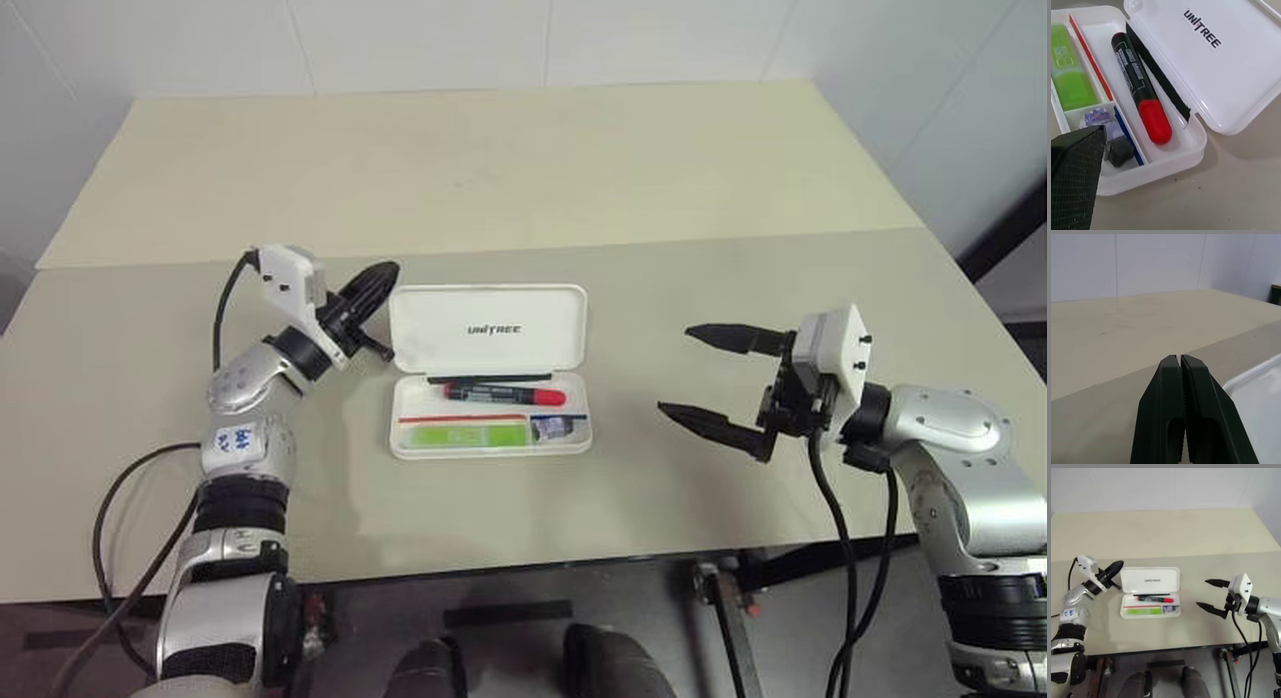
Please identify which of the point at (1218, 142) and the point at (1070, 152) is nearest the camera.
the point at (1070, 152)

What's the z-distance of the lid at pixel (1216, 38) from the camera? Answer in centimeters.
25.5 cm

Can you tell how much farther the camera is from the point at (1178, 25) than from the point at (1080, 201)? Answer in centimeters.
20.4 cm

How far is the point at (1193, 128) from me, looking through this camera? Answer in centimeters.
25.1 cm

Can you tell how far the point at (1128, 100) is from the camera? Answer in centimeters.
27.6 cm

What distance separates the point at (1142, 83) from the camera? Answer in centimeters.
26.4 cm

